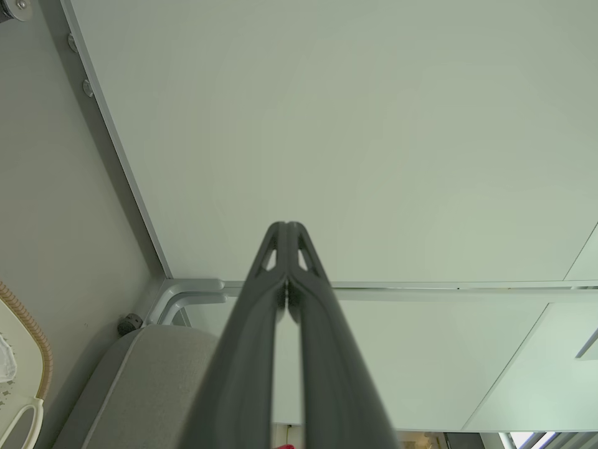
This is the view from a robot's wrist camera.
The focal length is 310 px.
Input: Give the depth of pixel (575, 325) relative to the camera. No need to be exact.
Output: 98 centimetres.
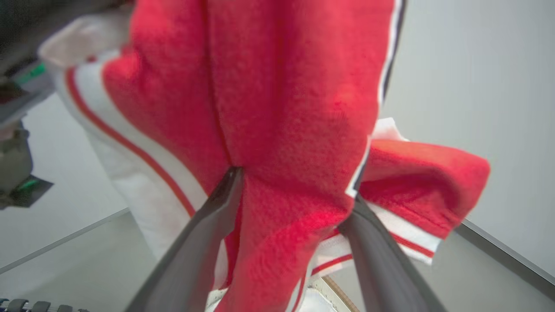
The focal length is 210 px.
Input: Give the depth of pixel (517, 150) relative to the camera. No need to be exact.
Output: 41 centimetres.
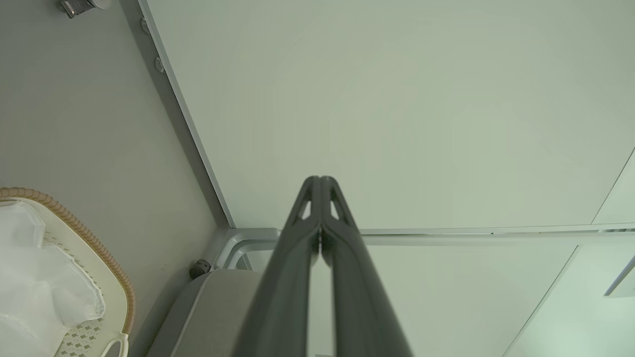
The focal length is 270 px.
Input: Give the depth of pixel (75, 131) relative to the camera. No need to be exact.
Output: 48 centimetres.
